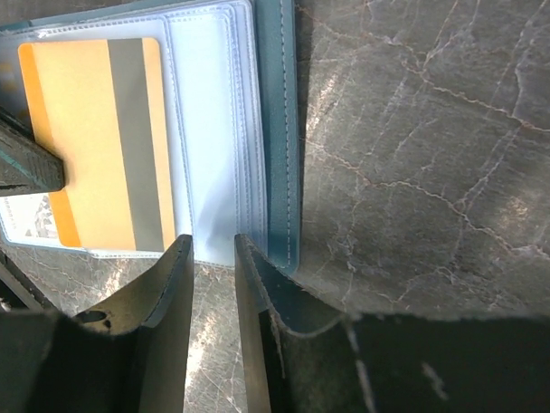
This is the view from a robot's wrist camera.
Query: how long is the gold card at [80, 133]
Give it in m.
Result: 0.085 meters
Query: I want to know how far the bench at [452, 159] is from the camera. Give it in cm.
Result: 11.7 centimeters
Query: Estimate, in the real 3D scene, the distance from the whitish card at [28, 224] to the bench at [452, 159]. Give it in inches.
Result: 7.2 inches
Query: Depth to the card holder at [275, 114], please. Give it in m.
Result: 0.137 meters
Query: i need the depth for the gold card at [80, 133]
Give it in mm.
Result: 154 millimeters
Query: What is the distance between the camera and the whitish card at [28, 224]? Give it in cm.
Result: 19.2 centimeters
